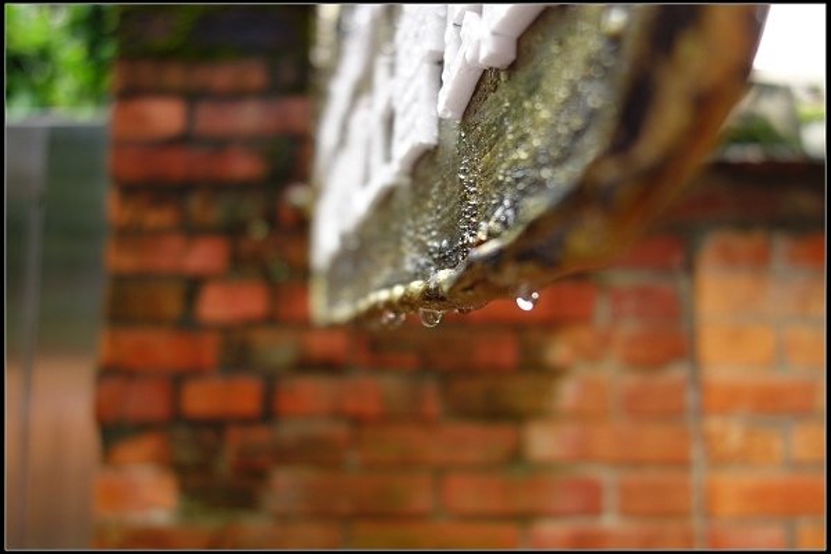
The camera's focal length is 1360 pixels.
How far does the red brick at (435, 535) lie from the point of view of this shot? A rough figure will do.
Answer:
1.7 m
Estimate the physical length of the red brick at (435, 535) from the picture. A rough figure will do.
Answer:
0.2 m
